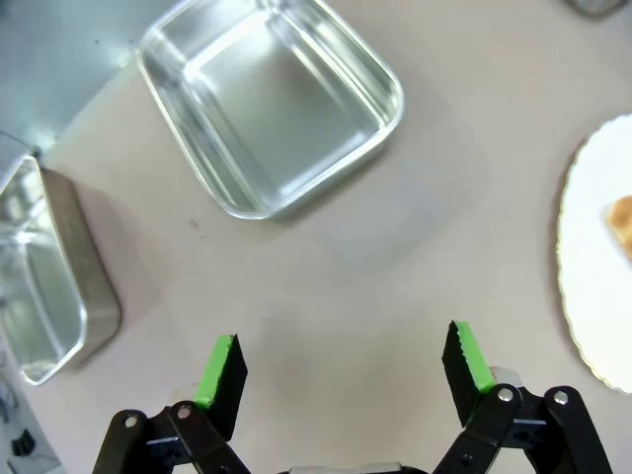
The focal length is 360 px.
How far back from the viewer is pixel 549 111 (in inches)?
8.65

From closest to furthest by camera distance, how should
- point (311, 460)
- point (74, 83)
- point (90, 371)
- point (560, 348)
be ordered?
point (560, 348) < point (311, 460) < point (90, 371) < point (74, 83)

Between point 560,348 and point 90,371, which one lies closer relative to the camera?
point 560,348

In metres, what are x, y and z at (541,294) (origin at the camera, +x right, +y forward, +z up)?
(0.157, 0.213, -0.036)

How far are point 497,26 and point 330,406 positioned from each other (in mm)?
324

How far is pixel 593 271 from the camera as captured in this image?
0.198 meters

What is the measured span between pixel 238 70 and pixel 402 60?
0.426ft

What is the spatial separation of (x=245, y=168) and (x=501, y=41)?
22.9cm

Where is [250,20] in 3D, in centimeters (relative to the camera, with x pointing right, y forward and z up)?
(-5.5, 25.9, 18.7)

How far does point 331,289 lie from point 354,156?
9.1cm

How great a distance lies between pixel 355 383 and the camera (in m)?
0.232

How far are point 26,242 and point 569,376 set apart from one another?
1.693 ft

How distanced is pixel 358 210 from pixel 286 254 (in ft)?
0.190

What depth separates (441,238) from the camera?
22.9 centimetres

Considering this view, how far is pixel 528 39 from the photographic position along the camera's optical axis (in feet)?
0.738

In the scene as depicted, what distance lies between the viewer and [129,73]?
0.287 metres

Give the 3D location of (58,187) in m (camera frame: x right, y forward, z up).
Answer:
(-0.230, 0.260, 0.049)

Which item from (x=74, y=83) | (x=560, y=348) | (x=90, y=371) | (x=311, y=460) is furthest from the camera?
(x=74, y=83)

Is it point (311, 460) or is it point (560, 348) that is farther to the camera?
point (311, 460)

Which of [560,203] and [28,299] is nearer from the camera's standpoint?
[560,203]

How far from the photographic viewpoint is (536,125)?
8.71 inches

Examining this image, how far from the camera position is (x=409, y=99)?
0.240 meters

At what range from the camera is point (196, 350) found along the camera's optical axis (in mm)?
254
